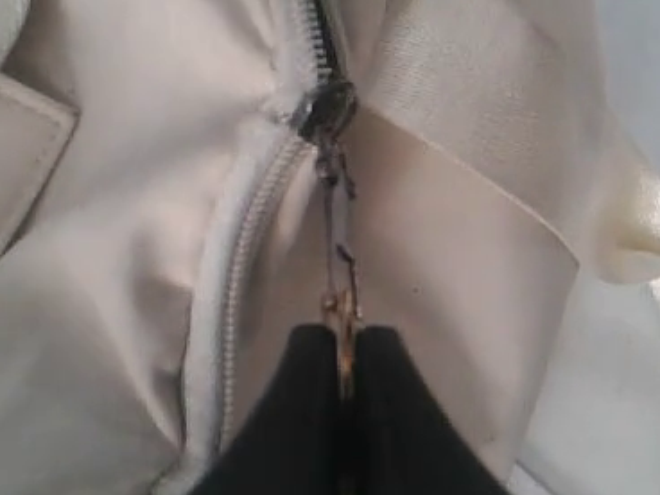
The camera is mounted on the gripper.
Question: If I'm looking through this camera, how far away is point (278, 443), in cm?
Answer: About 8.8 centimetres.

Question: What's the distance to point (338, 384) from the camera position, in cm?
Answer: About 10.1 centimetres.

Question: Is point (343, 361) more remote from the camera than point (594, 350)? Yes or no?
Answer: No.

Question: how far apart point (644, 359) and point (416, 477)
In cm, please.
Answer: About 21.0 centimetres.

